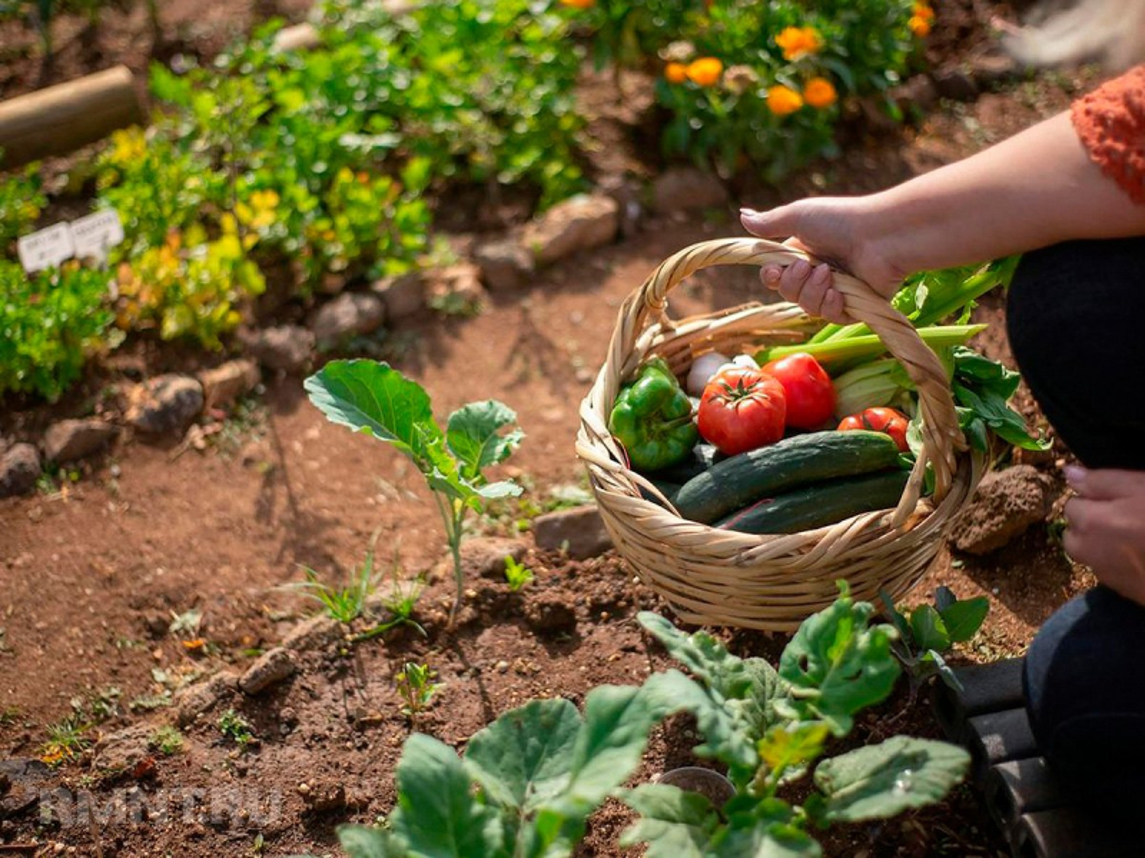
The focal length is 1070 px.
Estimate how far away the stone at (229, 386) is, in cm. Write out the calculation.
Edges: (204, 394), (260, 372)
Real size ≈ 20.5 cm
Size in the image = √((260 - 204)² + (394 - 372)²) = 60 px
Depth = focal length × real size / size in the image = 1070 × 20.5 / 60 = 365.6 cm
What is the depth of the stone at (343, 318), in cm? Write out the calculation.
Edges: (313, 332), (383, 303)
Real size ≈ 26.7 cm
Size in the image = √((383 - 313)² + (332 - 303)²) = 76 px
Depth = focal length × real size / size in the image = 1070 × 26.7 / 76 = 375.9 cm
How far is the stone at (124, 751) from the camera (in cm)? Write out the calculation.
Edges: (92, 762), (154, 741)
Real size ≈ 15.4 cm
Size in the image = √((154 - 92)² + (762 - 741)²) = 65 px
Depth = focal length × real size / size in the image = 1070 × 15.4 / 65 = 253.5 cm
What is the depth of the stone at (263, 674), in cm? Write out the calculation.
Edges: (238, 685), (293, 657)
Real size ≈ 15.1 cm
Size in the image = √((293 - 238)² + (685 - 657)²) = 62 px
Depth = focal length × real size / size in the image = 1070 × 15.1 / 62 = 260.6 cm
